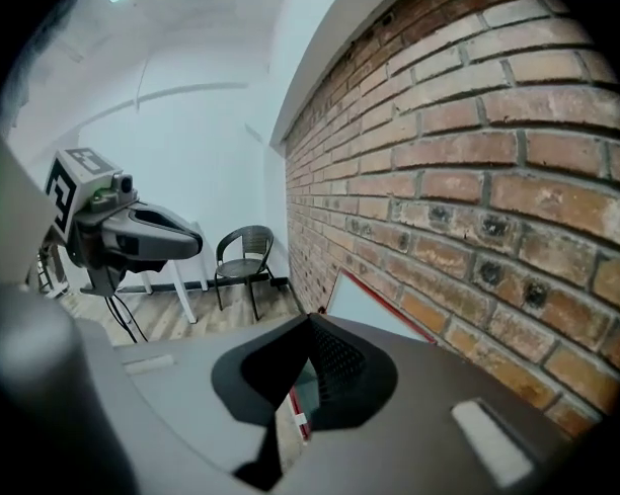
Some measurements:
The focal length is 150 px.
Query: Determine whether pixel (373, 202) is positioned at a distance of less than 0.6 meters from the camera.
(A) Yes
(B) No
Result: A
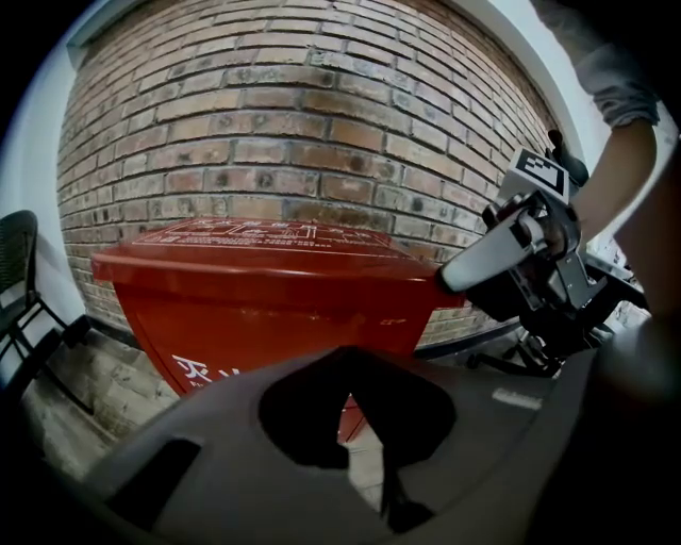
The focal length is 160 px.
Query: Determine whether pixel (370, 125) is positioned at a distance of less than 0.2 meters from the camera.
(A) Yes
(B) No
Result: B
